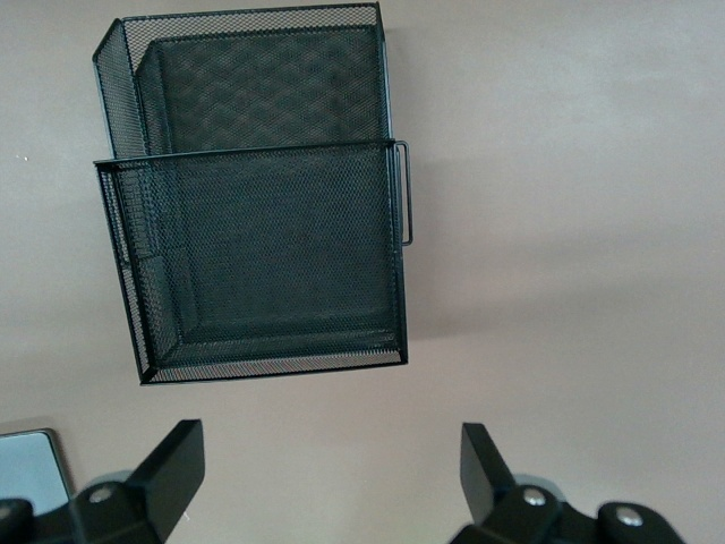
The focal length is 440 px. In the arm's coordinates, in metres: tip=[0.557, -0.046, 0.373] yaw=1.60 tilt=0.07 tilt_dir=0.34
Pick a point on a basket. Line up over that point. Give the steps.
Basket: at (255, 181)
Going straight down, the gripper lands at: (346, 267)
Error right in the picture ≈ -0.101 m
Error up in the picture ≈ 0.102 m
Picture right, in the arm's axes = (cos(yaw), sin(yaw)) = (cos(1.60), sin(1.60)) = (-0.029, 1.000)
Picture up, in the arm's axes = (-sin(yaw), cos(yaw)) = (-1.000, -0.029)
Move = error right × picture right + error up × picture up = -0.101 × (-0.029, 1.000) + 0.102 × (-1.000, -0.029) = (-0.099, -0.104) m
Goal = tip + move = (0.557, -0.046) + (-0.099, -0.104) = (0.458, -0.150) m
Distance to move = √((-0.099)² + (-0.104)²) = 0.144 m
Already lined up (within 0.02 m)? 0.144 ≥ 0.02, so no
